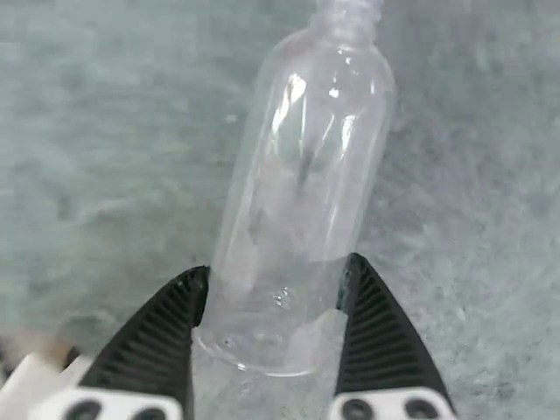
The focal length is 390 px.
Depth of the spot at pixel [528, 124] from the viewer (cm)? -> 20.2
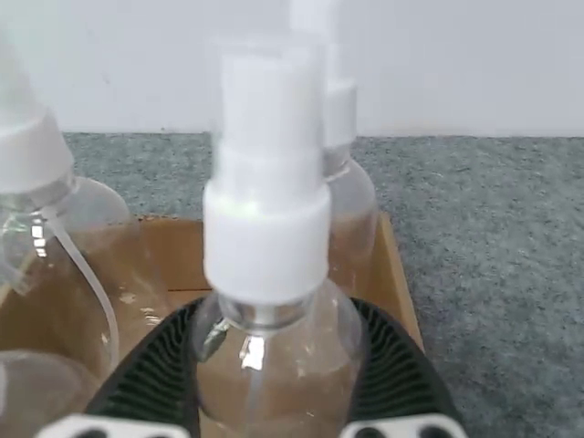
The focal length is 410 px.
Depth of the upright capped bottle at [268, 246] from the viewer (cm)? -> 7.0
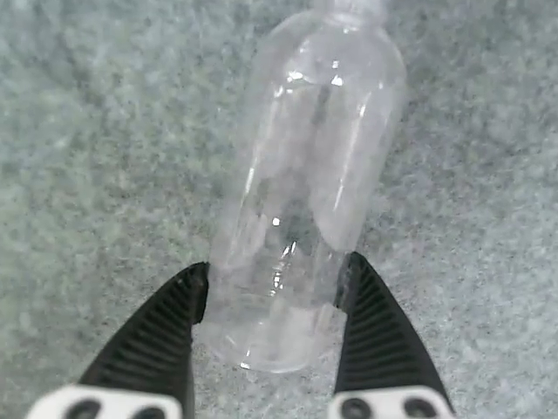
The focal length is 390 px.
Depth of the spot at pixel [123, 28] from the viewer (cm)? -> 11.4
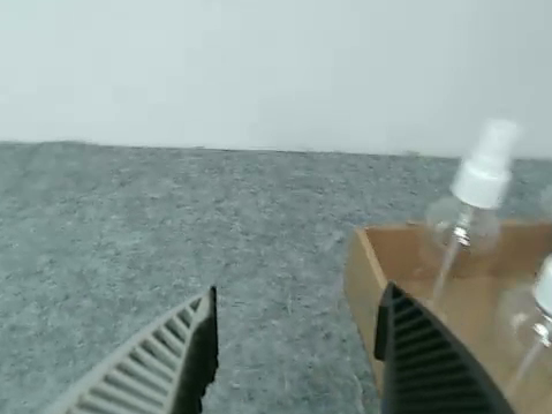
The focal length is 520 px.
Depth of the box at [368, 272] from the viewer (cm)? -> 30.2
